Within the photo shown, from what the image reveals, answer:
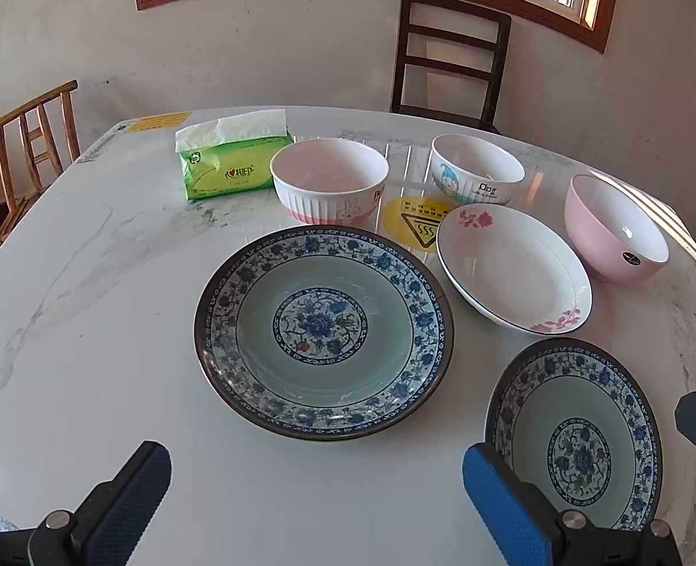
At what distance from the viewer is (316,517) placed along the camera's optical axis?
0.607ft

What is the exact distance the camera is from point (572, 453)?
0.702ft

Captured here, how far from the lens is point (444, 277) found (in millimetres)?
328

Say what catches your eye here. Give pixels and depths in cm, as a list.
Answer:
- bare counter (91, 343): 25.3 cm

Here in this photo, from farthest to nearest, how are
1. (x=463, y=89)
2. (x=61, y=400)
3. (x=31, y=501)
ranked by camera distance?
1. (x=463, y=89)
2. (x=61, y=400)
3. (x=31, y=501)

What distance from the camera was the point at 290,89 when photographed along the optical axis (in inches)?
41.06

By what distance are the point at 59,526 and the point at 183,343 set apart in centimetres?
22.7

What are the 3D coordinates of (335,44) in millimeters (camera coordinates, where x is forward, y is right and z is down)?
(931, -19, -753)

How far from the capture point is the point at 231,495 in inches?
7.42

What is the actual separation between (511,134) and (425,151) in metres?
0.85

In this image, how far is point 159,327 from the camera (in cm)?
27.0

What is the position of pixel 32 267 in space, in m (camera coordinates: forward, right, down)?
(0.313, -0.388, -0.038)

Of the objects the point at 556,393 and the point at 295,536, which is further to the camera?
the point at 556,393

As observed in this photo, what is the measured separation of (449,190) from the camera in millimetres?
379

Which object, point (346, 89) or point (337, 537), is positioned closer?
point (337, 537)

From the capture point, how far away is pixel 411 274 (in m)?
0.30

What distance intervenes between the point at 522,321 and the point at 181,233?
35.3 centimetres

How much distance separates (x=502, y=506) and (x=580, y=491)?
0.671 feet
